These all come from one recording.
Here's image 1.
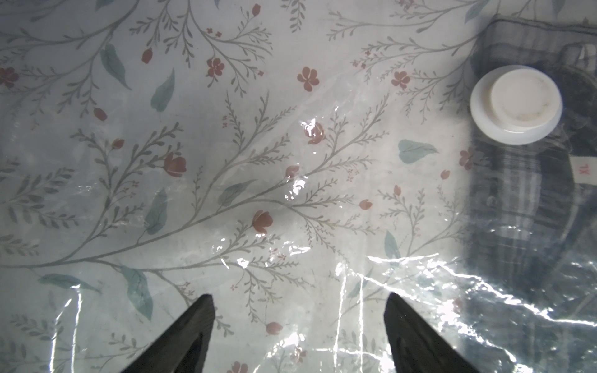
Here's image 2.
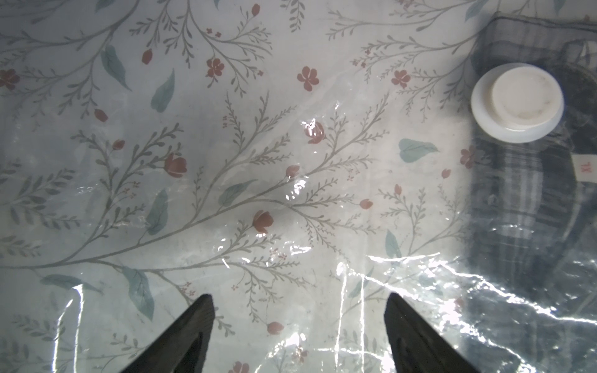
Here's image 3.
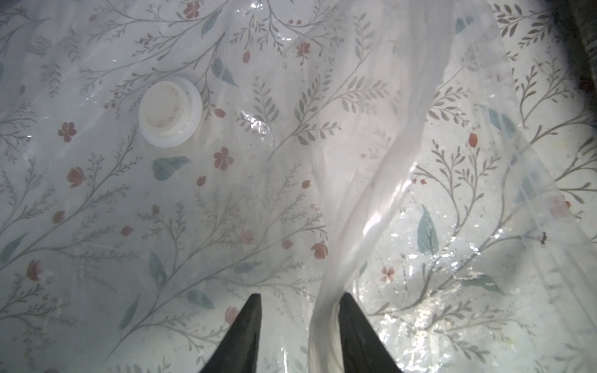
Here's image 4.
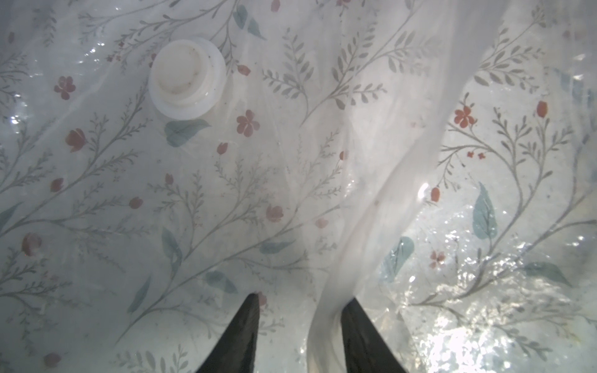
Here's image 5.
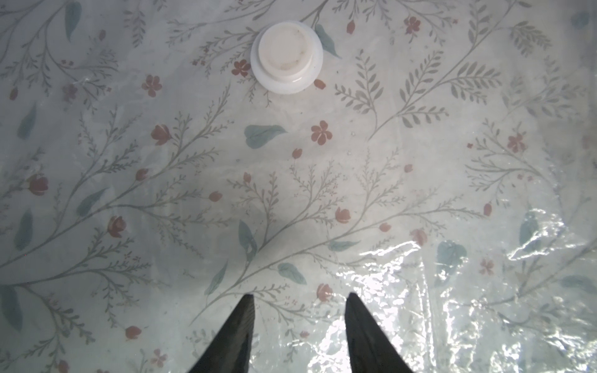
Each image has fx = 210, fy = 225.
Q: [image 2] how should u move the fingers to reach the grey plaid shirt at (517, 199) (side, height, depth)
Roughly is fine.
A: Right by 16 centimetres, up by 1 centimetre and forward by 7 centimetres.
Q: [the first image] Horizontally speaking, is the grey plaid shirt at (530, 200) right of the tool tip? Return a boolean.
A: True
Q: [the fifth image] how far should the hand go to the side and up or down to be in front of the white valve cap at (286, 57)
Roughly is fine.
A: Left by 1 centimetre and up by 10 centimetres.
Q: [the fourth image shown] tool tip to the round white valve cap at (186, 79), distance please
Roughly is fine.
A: 15 centimetres.
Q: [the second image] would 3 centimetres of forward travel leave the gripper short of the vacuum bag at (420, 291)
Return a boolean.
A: True
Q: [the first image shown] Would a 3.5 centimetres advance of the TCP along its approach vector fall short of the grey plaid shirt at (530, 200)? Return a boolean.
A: True
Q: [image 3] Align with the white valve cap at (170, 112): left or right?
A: Left.
